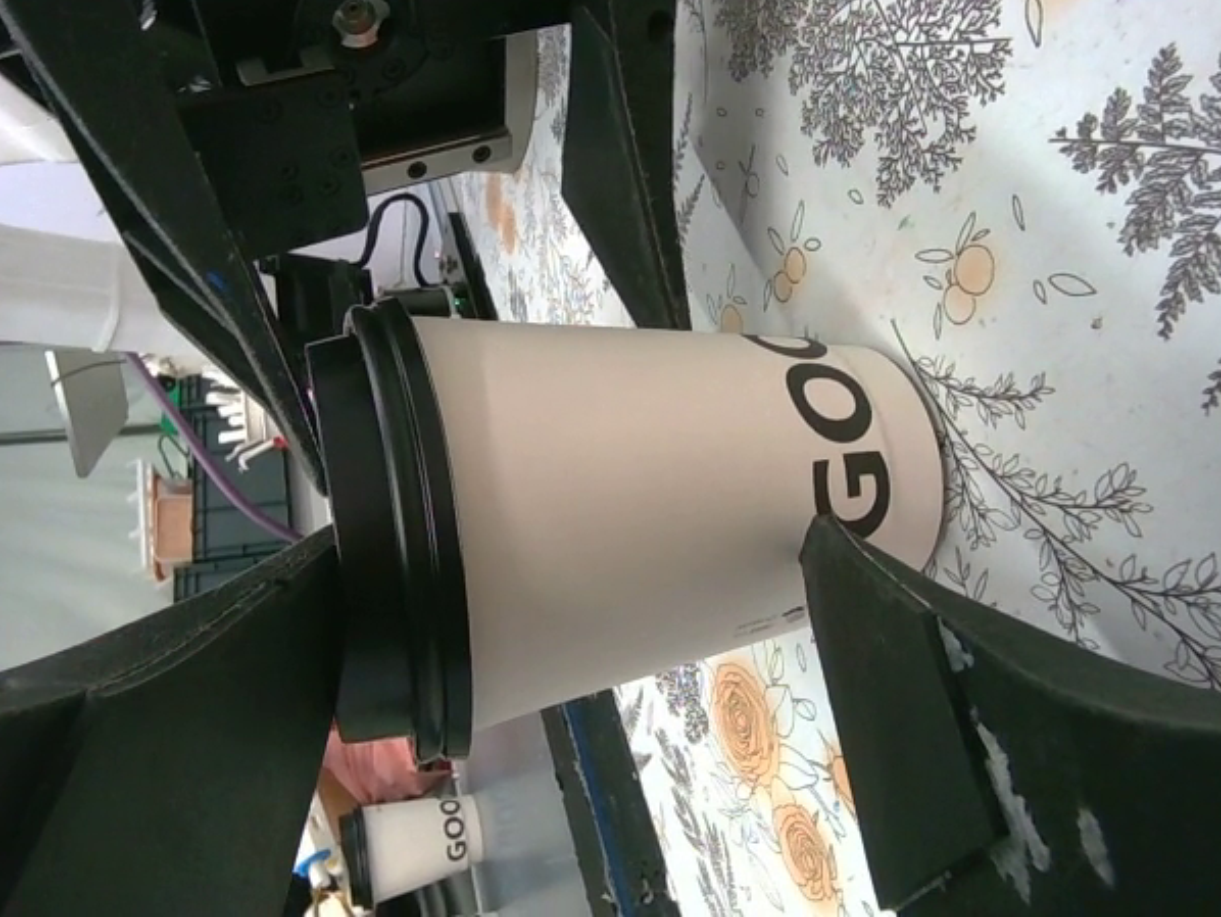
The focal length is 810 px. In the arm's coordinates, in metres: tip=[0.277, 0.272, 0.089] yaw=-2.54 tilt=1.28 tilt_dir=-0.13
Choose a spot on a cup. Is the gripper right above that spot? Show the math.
Cup: at (574, 509)
Spot straight below the gripper: (920, 499)
Gap right in the picture: about 0.015 m (measured in the arm's xy plane; from this camera angle, the point appears left of the landing spot)
Gap up in the picture: about 0.011 m
Picture right, in the arm's axes = (cos(yaw), sin(yaw)) = (cos(-2.54), sin(-2.54)) = (-0.824, -0.566)
Picture up, in the arm's axes = (-sin(yaw), cos(yaw)) = (0.566, -0.824)
Move = gap right * picture right + gap up * picture up = 0.015 * (-0.824, -0.566) + 0.011 * (0.566, -0.824) = (-0.006, -0.018) m
New position = tip + move = (0.277, 0.272) + (-0.006, -0.018) = (0.271, 0.254) m
Length of the move = sqrt((-0.006)^2 + (-0.018)^2) = 0.019 m
Lined up (within 0.02 m)? 0.019 < 0.02, so yes
